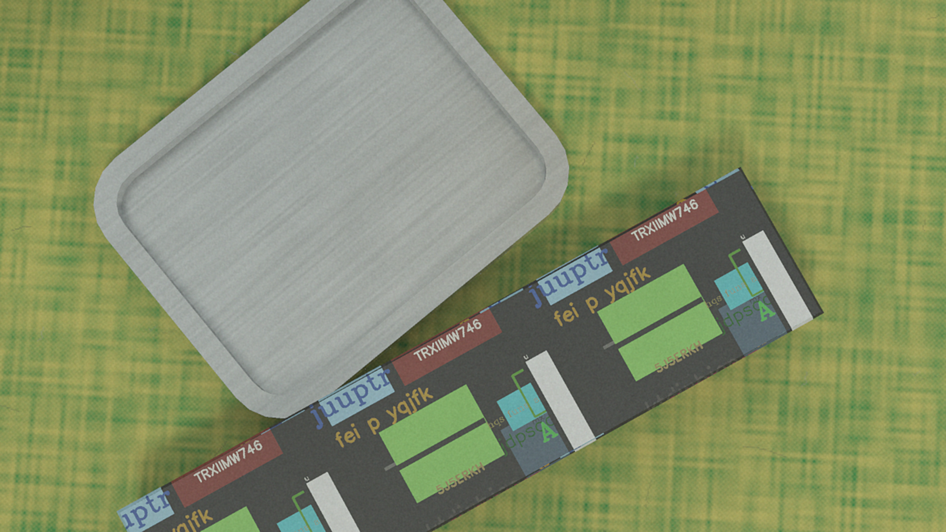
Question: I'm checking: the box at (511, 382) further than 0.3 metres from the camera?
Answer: Yes

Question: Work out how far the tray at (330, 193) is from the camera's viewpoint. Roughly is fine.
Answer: 0.59 metres

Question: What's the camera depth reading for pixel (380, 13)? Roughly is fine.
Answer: 0.60 metres

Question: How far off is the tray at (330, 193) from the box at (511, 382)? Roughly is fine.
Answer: 0.08 metres

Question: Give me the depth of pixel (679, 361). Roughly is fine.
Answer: 0.55 metres

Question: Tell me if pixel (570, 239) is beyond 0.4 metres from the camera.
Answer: Yes

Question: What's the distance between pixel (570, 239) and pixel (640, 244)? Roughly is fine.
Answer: 0.04 metres

